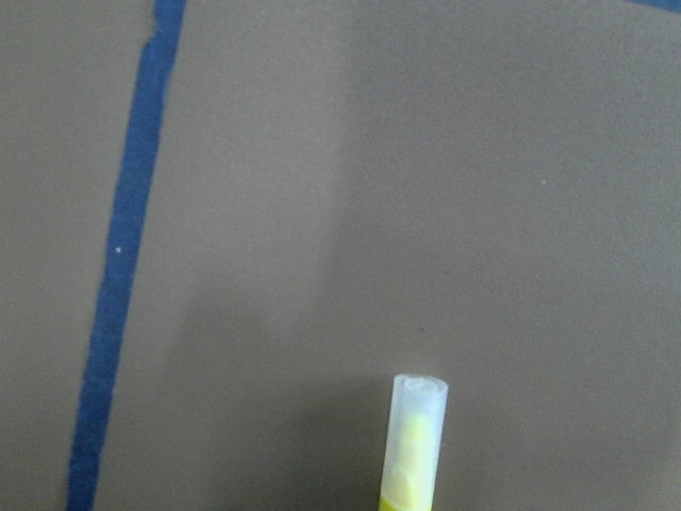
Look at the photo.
Is the point at <21, 230> less than 6 centimetres out from the lens?
1: No
2: Yes
Answer: 1: No
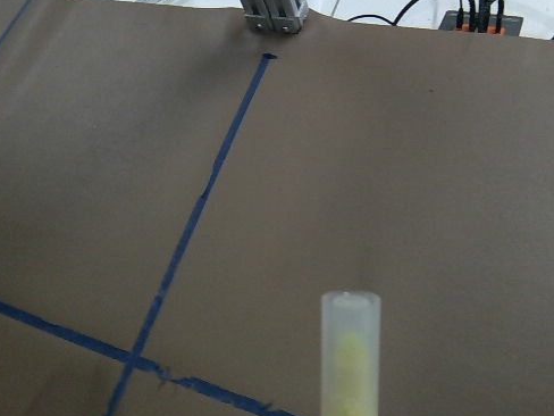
Is the point at <144, 24> less than 40 centimetres out from the lens?
1: Yes
2: No
Answer: 2: No
